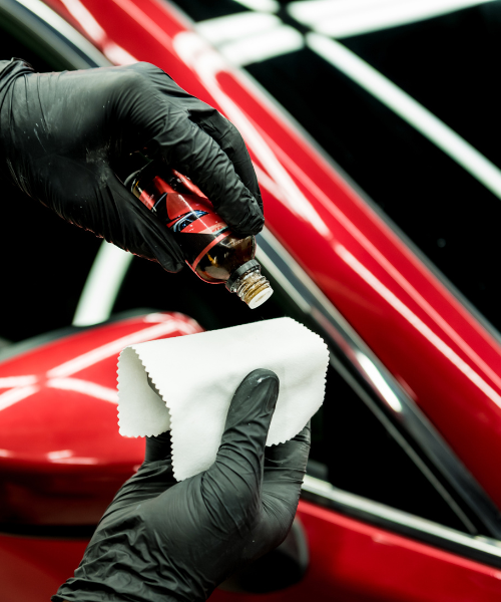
[request] Could you check which is nearer to the camera, point [335, 117] or the white microfiber cloth @ [216, 382]?
[reply] The white microfiber cloth @ [216, 382] is the nearer one.
[request] Using depth, how far is the glass bottle @ [201, 232] from the white microfiber cloth @ [216, 382]?
[reply] About 7.0 cm apart.
[request] Let me know the depth of the glass bottle @ [201, 232].
[reply] Somewhere near 32.6 cm.
[request] Give me the depth of point [151, 214].
[reply] Somewhere near 34.1 cm.
[request] Could you estimate how far point [394, 449] is from the camera?
[reply] The camera is 33.9 cm from point [394, 449].
[request] Find the distance between point [124, 147] and the camera.
[reply] Maybe 34.0 cm.
[request] Point [124, 147] to point [151, 214], how far?
[reply] Straight line: 3.5 cm.
